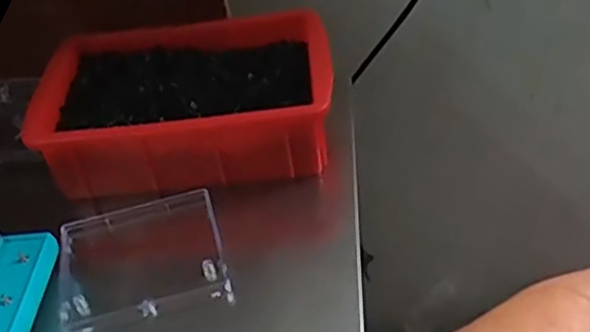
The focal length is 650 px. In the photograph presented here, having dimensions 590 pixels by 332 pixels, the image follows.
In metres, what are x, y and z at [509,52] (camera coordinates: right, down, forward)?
(0.225, -0.119, 0.685)

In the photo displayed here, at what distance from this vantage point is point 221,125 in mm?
409

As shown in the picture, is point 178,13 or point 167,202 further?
point 178,13

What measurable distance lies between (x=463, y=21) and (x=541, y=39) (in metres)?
0.079

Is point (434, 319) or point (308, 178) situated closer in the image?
point (308, 178)

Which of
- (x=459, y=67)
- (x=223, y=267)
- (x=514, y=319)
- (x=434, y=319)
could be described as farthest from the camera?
(x=434, y=319)

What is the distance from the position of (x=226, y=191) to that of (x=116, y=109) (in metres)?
0.098

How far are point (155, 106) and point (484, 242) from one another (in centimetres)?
50.0

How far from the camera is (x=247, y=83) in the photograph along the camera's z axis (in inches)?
18.71

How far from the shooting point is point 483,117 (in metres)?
0.760

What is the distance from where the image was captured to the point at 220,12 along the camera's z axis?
498 millimetres

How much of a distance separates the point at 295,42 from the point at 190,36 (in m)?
0.083

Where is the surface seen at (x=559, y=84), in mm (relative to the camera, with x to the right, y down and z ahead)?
(279, -86, 688)

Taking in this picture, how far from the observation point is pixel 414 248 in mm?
804

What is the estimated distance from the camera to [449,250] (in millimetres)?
806

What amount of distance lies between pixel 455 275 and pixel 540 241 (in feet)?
0.388

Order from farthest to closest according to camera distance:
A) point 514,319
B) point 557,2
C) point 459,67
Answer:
point 459,67 > point 557,2 > point 514,319

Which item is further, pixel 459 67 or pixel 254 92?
pixel 459 67

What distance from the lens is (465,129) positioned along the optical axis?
2.582 ft

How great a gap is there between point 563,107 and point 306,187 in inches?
15.31

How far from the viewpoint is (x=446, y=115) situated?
788 mm

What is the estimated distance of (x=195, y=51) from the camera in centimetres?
50.3

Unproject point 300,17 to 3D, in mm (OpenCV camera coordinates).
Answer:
(4, -110, 485)
